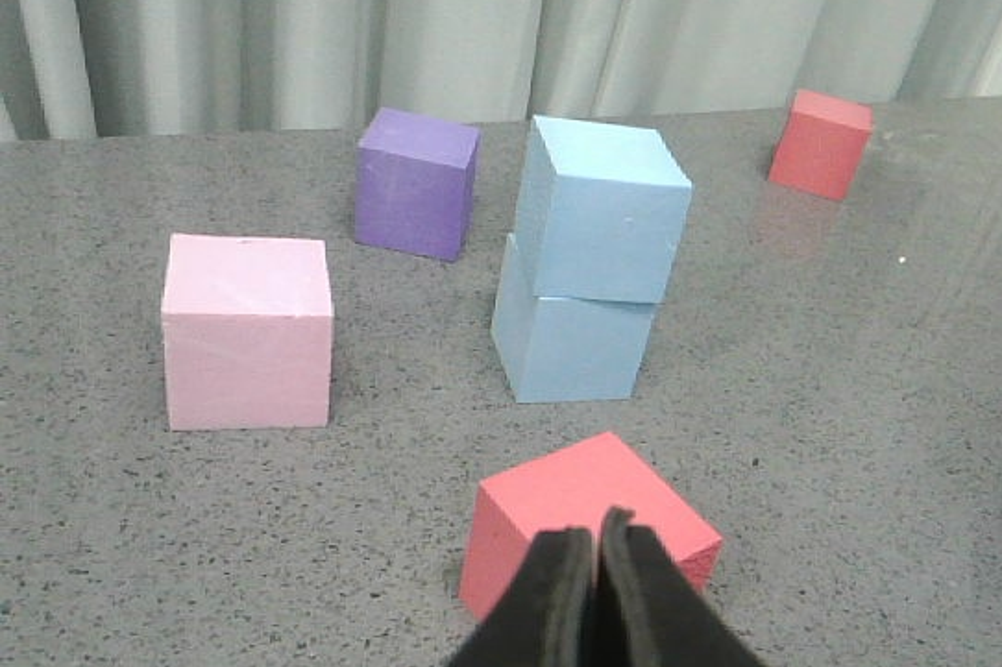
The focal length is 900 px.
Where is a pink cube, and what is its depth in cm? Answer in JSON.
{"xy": [248, 302], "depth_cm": 36.0}
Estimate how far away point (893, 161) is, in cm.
82.3
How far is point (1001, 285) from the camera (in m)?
0.656
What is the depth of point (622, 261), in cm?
40.2
